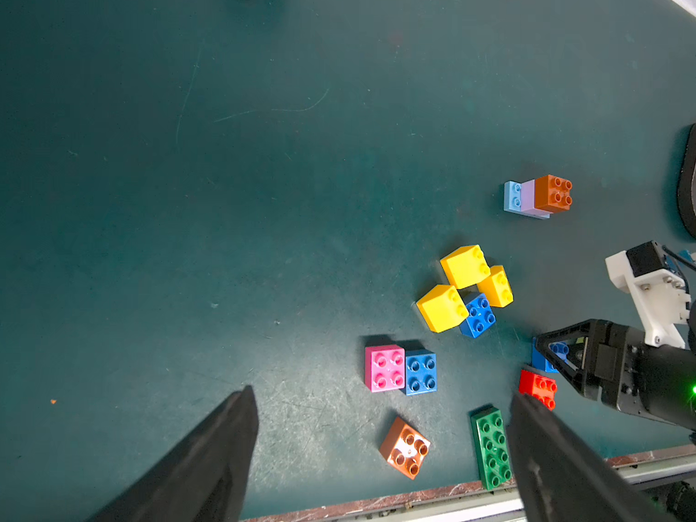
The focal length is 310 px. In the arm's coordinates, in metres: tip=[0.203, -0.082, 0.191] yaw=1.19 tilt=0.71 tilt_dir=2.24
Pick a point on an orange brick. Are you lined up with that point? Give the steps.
Orange brick: at (405, 448)
Going straight down, the gripper lands at: (301, 332)
Error right in the picture ~ 0.088 m
Error up in the picture ~ -0.094 m
Picture right, in the arm's axes = (cos(yaw), sin(yaw)) = (cos(1.19), sin(1.19)) = (0.372, 0.928)
Picture up, in the arm's axes = (-sin(yaw), cos(yaw)) = (-0.928, 0.372)
Move = error right * picture right + error up * picture up = 0.088 * (0.372, 0.928) + (-0.094) * (-0.928, 0.372) = (0.120, 0.047) m
New position = tip + move = (0.203, -0.082) + (0.120, 0.047) = (0.323, -0.035) m
Length of the move = sqrt(0.120**2 + 0.047**2) = 0.129 m
Lined up (within 0.02 m)? 0.129 >= 0.02, so no
